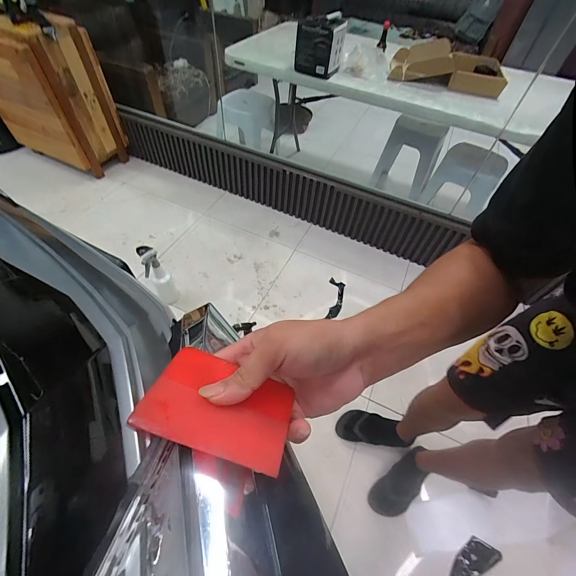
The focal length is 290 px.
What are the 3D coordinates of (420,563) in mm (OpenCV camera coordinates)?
(428, 889, 950)

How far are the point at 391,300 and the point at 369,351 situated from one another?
8.0cm

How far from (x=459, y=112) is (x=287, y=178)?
81.4 cm

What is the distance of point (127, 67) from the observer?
5.819 feet

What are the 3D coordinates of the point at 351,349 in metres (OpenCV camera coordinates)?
(0.048, 0.046, 0.222)

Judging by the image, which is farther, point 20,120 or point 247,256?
point 20,120

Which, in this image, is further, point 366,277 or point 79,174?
point 79,174

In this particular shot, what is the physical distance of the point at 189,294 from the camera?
138.8 centimetres

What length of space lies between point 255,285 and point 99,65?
149.7 cm

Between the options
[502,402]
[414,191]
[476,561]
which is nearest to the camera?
[502,402]

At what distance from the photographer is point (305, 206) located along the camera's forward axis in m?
1.68

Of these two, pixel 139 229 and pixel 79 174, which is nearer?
pixel 139 229

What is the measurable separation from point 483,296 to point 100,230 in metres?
1.75

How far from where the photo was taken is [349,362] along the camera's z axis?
0.22 m

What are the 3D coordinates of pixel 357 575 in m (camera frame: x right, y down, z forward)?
(0.216, 0.898, 0.920)

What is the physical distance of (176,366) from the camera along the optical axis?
0.23 m

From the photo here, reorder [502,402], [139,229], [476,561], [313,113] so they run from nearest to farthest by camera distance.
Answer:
[502,402] < [476,561] < [139,229] < [313,113]

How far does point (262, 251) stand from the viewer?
157.7cm

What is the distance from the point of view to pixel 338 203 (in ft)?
5.19

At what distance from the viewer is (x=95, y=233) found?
60.55 inches

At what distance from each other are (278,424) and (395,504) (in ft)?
3.40

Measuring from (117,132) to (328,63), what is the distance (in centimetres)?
134.3

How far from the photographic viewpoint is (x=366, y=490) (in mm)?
1025
